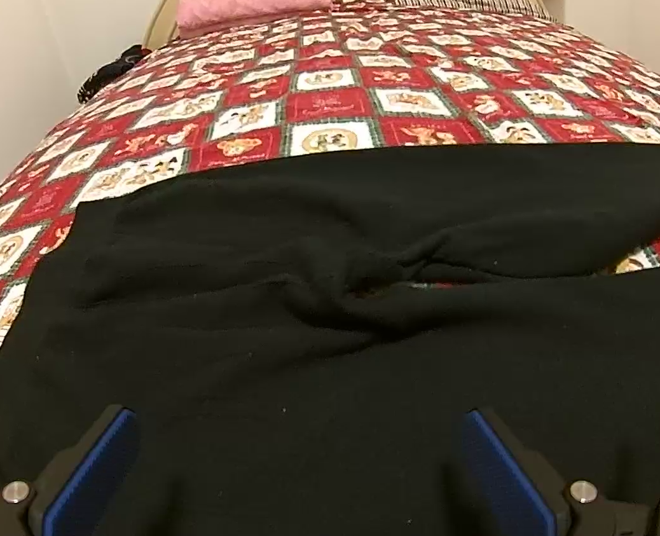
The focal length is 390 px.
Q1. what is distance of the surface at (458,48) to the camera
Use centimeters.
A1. 62.2 cm

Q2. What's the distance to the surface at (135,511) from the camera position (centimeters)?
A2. 12.4 cm

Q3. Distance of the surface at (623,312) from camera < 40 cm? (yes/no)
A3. yes

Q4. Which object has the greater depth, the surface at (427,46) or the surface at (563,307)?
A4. the surface at (427,46)

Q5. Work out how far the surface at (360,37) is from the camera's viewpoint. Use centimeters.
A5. 73.3 cm

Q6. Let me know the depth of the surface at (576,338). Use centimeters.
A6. 16.1 cm

